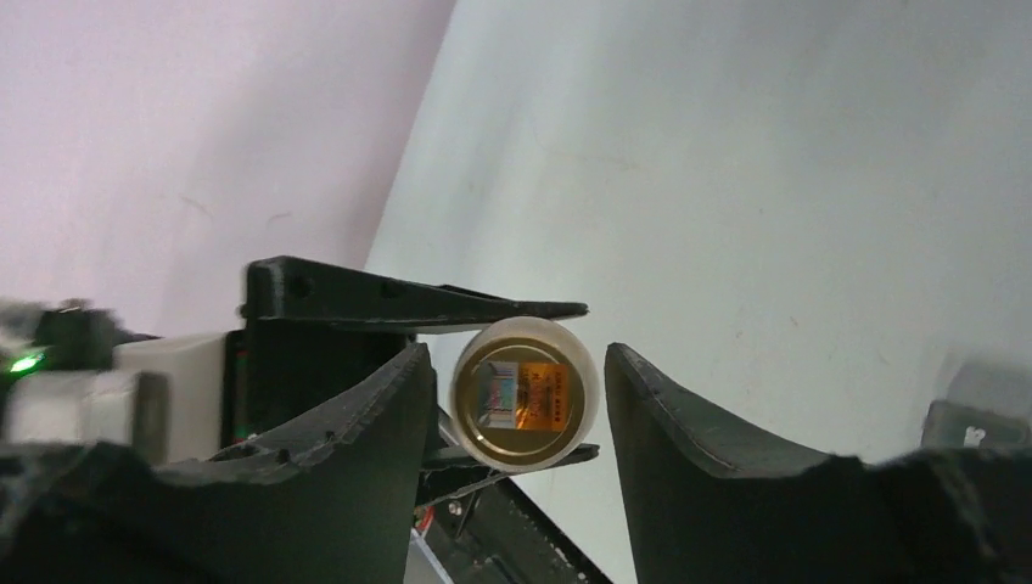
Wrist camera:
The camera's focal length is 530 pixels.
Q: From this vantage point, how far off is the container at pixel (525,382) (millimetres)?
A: Approx. 154 mm
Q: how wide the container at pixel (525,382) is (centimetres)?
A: Approx. 4.3 cm
